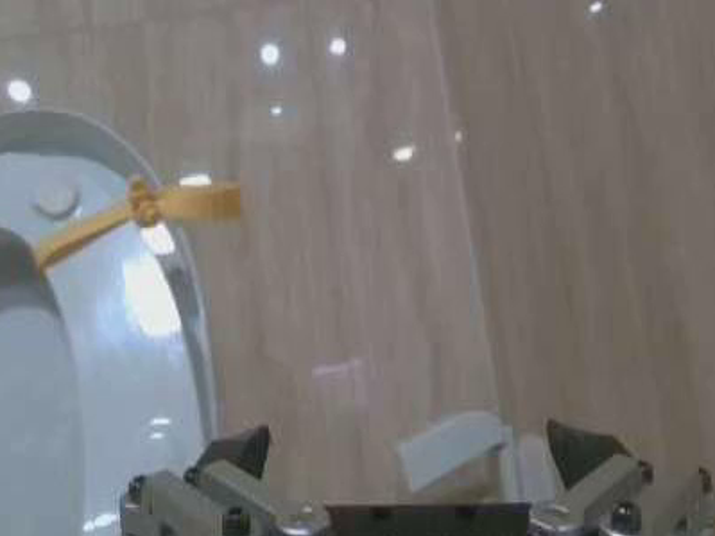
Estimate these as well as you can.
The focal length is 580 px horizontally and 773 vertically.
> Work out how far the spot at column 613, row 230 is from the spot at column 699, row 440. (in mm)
~123 millimetres
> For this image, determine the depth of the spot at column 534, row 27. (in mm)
~506 millimetres
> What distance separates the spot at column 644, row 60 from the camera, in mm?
~351 millimetres
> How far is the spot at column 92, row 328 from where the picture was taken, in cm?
~40.3 centimetres
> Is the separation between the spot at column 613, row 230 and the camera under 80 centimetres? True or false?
true
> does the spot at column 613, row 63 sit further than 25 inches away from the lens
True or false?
false
